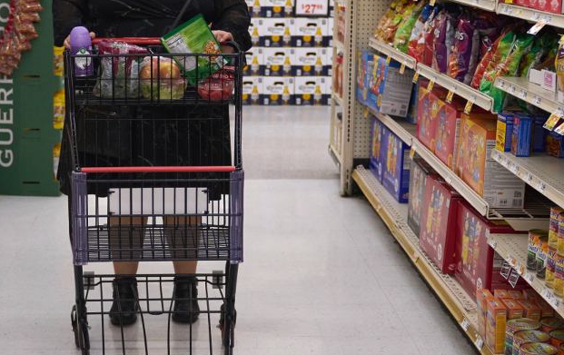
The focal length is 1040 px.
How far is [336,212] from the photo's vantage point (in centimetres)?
633

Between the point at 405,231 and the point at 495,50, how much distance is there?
147 centimetres

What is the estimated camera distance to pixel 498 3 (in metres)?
3.84

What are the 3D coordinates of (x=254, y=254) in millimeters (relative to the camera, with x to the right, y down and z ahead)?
(-144, 396, 5396)

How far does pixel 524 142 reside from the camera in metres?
3.72

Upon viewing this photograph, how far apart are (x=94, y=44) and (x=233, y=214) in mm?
731

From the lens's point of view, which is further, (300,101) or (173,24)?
(300,101)

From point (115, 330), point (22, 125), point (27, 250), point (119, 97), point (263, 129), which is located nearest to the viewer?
point (119, 97)

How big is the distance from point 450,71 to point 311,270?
49.1 inches

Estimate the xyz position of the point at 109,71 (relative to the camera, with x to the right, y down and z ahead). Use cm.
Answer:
(-55, -34, 326)

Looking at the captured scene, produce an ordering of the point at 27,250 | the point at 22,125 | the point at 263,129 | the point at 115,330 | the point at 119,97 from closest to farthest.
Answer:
the point at 119,97 < the point at 115,330 < the point at 27,250 < the point at 22,125 < the point at 263,129

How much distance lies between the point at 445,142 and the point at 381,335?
89 cm

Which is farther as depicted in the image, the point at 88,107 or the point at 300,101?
the point at 300,101

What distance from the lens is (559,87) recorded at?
3.27 metres

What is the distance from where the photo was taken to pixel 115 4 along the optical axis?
379cm

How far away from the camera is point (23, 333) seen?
13.7 feet

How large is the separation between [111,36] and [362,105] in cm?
295

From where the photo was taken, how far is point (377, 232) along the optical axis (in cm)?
590

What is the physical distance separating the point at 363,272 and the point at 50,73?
7.86 feet

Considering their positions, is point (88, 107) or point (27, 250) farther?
point (27, 250)

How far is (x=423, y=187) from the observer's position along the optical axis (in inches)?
197

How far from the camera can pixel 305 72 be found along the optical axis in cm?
1061

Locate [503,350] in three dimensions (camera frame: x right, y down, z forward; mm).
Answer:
(762, 597, 3760)
